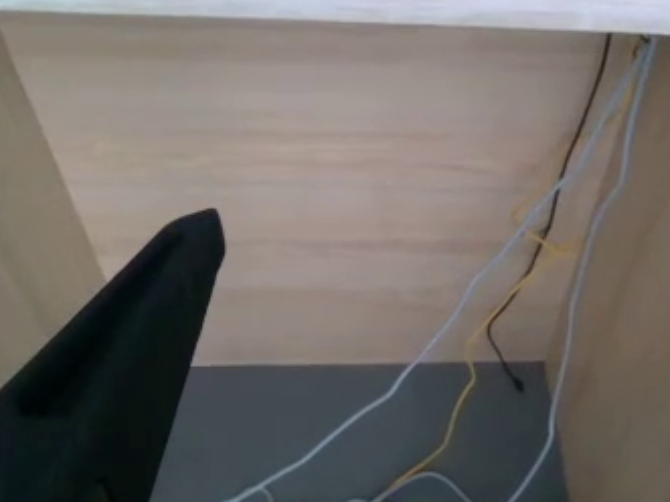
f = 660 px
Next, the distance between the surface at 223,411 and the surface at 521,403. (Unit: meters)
The distance is about 0.505 meters.
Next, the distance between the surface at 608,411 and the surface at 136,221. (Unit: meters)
The distance is about 0.695 meters.
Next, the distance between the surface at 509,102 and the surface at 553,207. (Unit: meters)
The distance is about 0.191 meters.
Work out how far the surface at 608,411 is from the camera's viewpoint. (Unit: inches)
34.0 inches from the camera.
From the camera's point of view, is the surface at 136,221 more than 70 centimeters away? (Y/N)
Y
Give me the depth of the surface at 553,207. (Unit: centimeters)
It's about 90.7 centimeters away.
